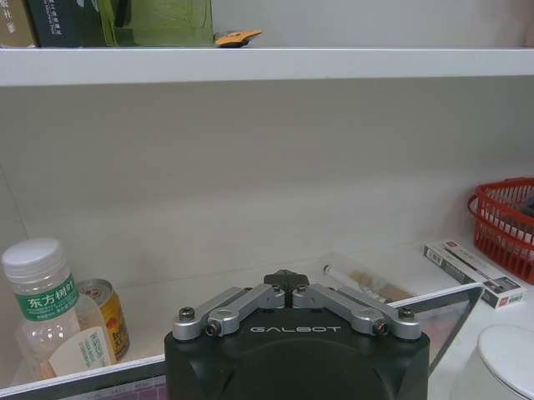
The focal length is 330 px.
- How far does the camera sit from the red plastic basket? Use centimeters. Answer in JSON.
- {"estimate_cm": 53.4}
